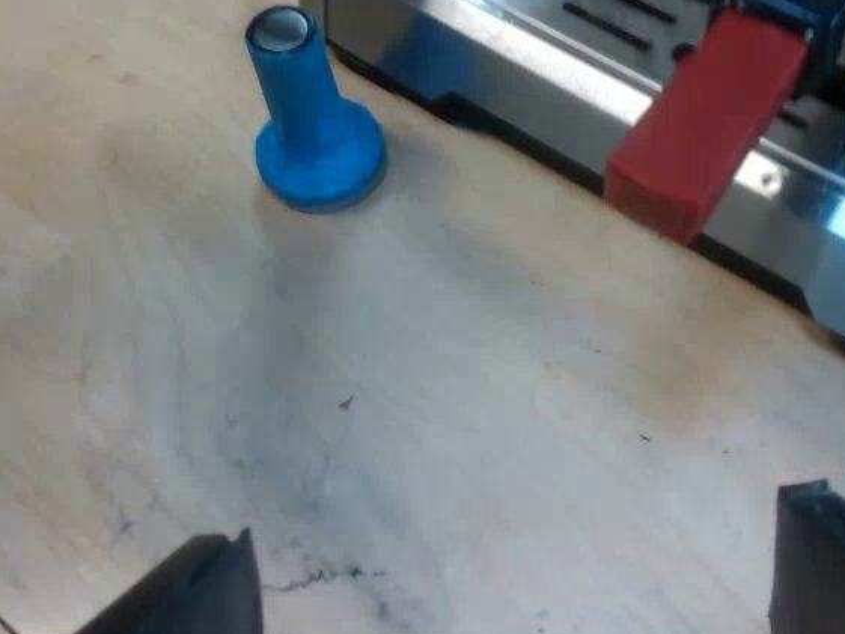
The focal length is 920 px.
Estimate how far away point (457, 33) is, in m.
0.333
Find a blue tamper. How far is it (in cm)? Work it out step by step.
Location: (321, 151)
Edges: (247, 31), (351, 202)
Size in pixels = √((351 − 247)² + (202 − 31)²) = 200 px
Physical size ≈ 7.2 cm
Distance from the camera = focal length × physical size / size in pixels = 920 × 7.2 / 200 = 33.1 cm
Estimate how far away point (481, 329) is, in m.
0.336
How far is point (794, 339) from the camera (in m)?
0.328
